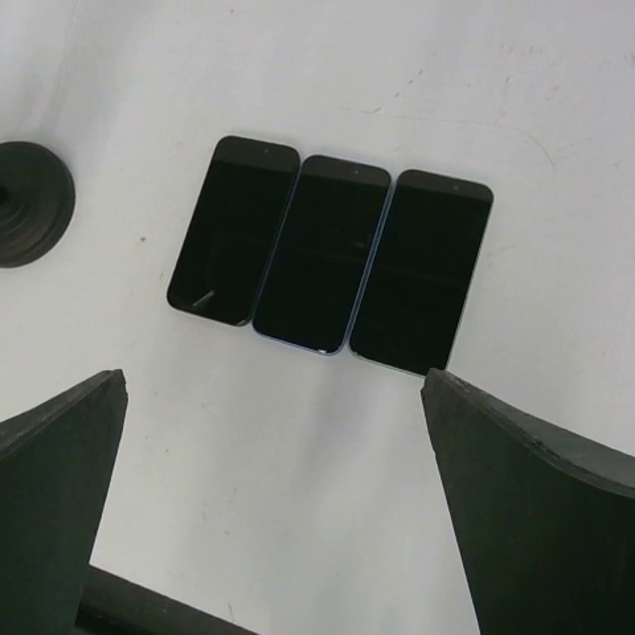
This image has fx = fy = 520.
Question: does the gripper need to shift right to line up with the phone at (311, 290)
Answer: yes

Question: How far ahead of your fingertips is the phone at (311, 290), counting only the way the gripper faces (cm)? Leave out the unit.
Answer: 17.8

